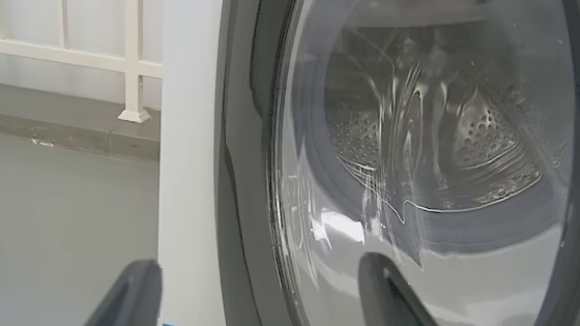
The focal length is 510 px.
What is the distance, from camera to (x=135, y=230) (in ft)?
3.207

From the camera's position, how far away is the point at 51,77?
1358 mm

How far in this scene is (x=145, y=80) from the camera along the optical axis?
1.254 m

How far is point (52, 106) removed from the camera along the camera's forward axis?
1.336 meters

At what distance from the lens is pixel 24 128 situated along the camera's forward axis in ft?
4.140

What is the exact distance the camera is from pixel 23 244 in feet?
2.923

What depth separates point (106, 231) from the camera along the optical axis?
0.965 m

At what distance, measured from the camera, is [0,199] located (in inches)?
40.14

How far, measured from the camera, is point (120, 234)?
95.8 centimetres
